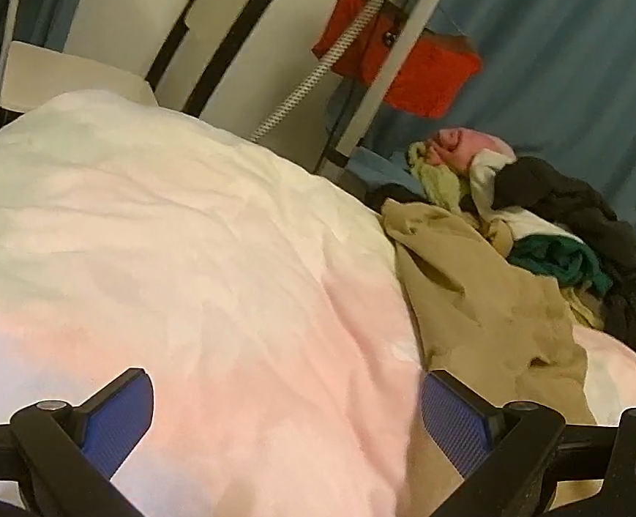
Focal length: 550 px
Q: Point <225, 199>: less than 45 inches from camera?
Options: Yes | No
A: Yes
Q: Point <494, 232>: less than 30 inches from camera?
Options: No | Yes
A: No
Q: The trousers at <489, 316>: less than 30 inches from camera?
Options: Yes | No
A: Yes
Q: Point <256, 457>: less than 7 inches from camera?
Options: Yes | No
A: No
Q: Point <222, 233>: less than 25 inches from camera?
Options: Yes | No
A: Yes
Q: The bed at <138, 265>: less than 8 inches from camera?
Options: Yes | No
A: No
